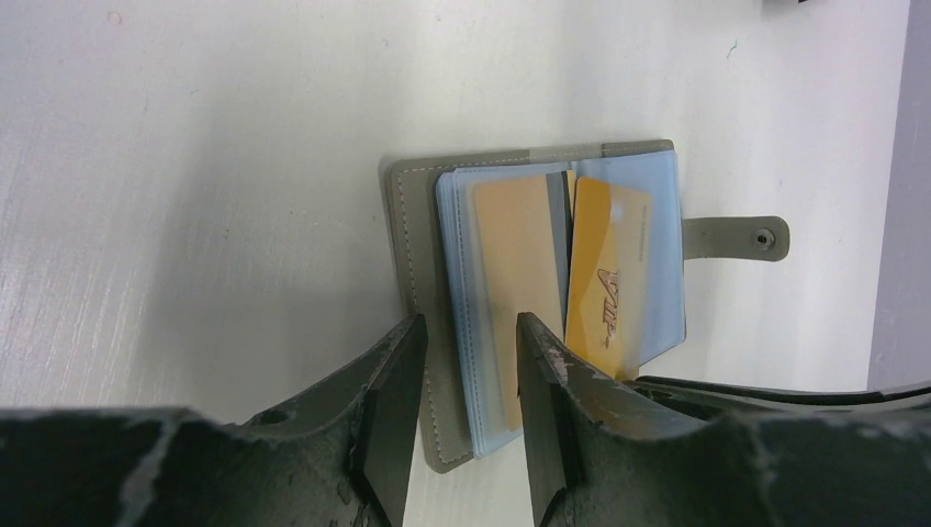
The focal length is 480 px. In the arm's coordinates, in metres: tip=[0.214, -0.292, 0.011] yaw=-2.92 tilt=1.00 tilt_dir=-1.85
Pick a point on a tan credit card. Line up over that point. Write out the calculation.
Tan credit card: at (512, 200)
Where the gripper would land: (463, 323)
Error right in the image ~ 0.018 m
Error up in the image ~ 0.040 m
Image right, in the arm's axes = (cos(yaw), sin(yaw)) = (cos(-2.92), sin(-2.92)) = (-0.976, -0.220)
Image up, in the arm's axes = (-sin(yaw), cos(yaw)) = (0.220, -0.976)
Move = error right * image right + error up * image up = 0.018 * (-0.976, -0.220) + 0.040 * (0.220, -0.976) = (-0.009, -0.043) m
Target = tip + move = (0.214, -0.292) + (-0.009, -0.043) = (0.205, -0.335) m
Length of the move = sqrt((-0.009)**2 + (-0.043)**2) = 0.044 m
Lined up to begin with (within 0.02 m)? 0.044 >= 0.02, so no
